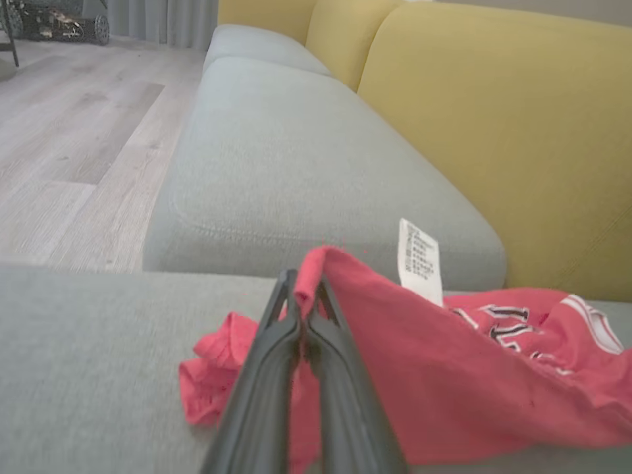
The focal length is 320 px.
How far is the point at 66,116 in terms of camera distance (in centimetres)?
127.5

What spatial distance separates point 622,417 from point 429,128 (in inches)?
31.04

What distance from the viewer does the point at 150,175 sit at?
1066 mm

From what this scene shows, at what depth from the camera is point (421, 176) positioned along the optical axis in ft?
2.051

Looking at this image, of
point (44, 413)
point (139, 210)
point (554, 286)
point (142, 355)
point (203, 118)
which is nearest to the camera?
point (44, 413)

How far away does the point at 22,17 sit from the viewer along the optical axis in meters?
2.024

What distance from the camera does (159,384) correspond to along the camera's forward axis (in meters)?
0.182

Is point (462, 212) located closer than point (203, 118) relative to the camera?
Yes

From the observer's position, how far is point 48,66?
1.718 m

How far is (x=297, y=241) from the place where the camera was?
0.413 m

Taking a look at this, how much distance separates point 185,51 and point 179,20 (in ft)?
1.029

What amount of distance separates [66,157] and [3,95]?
26.81 inches

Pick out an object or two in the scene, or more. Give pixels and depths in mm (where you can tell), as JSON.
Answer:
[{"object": "white care label", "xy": [419, 261]}, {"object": "garment", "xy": [459, 389], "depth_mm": 145}, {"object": "yellow backrest", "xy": [538, 131], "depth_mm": 563}]

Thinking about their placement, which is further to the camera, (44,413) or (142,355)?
(142,355)

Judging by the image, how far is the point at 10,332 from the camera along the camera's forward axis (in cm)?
18.8

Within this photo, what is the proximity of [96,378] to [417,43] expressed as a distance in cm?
111.4

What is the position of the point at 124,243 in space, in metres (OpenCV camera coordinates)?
(-0.480, 0.015, 0.782)

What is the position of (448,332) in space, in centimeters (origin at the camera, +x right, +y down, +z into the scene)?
(5.3, 3.8, 13.0)
